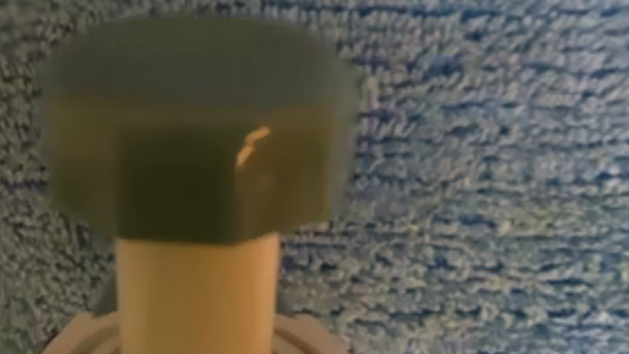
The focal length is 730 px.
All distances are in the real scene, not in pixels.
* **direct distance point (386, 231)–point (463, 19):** 1.2 inches.
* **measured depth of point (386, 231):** 4.3 inches.
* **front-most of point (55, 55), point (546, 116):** Point (55, 55).
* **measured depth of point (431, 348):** 4.7 inches.
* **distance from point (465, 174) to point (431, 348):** 1.2 inches.
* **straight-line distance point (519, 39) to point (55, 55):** 2.2 inches.
